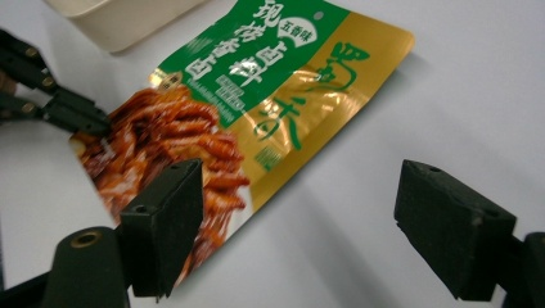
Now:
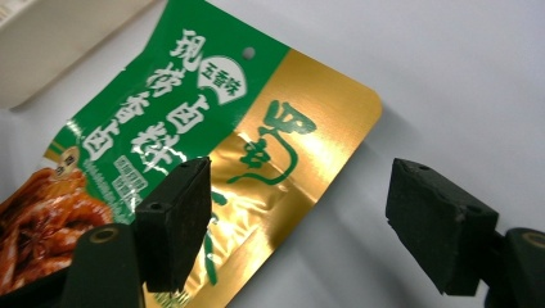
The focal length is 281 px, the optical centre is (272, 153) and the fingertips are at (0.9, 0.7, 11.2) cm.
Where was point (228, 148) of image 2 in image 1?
[304, 73]
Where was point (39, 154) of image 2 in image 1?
[138, 83]
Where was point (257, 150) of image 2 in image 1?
[326, 72]
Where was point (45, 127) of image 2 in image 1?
[144, 64]
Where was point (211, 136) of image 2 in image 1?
[290, 66]
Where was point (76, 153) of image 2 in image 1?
[179, 75]
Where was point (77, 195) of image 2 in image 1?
[184, 101]
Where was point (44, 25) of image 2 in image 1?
out of view
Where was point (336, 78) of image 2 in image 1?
[384, 27]
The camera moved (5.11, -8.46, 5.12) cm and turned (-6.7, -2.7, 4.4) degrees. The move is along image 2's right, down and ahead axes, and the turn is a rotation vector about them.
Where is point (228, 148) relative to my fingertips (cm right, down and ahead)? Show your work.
Match in image 1: (304, 73)
Lens distortion: small
Without the rotation = (304, 73) rotated by (6.7, 2.7, -4.4) degrees = (311, 33)
Disparity in y = 33 - 148 = -115 px
Pixels from centre = 33 - 153 = -120 px
Depth = (focal length * move down - pixels from centre * move ahead) / disparity = (281 * (-8.46) - (-120) * 5.12) / (-115) = (-2377.26 - (-614.4)) / (-115) = -1762.86 / (-115) = 15.3 cm
Right of the camera = (x - centre x) * depth / focal length = (228 - 272) * 15.3 / 281 = -2.4 cm
Down from the camera = (y - centre y) * depth / focal length = (148 - 153) * 15.3 / 281 = -0.3 cm
Offset = (right, down, depth) - fingertips = (-2.4, -0.3, 15.3) - (0.9, 0.7, 11.2) = (-3.3, -1.0, 4.1) cm
Is that point where the fingertips would close? no
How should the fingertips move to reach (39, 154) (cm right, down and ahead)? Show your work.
Match in image 1: (138, 83)
Lens distortion: small
Without the rotation = (138, 83) rotated by (6.7, 2.7, -4.4) degrees = (143, 59)
Disparity in x = 143 - 39 = 104 px
Pixels from centre = 143 - 272 = -129 px
Depth = (focal length * move right - pixels from centre * move ahead) / disparity = (281 * 5.11 - (-129) * 5.12) / 104 = (1435.91 - (-660.48)) / 104 = 2096.39 / 104 = 20.2 cm
Right of the camera: about -17.0 cm
Down from the camera: about 0.1 cm
Offset = (right, down, depth) - fingertips = (-17.0, 0.1, 20.2) - (0.9, 0.7, 11.2) = (-17.9, -0.6, 9.0) cm
Is that point where the fingertips would close? no
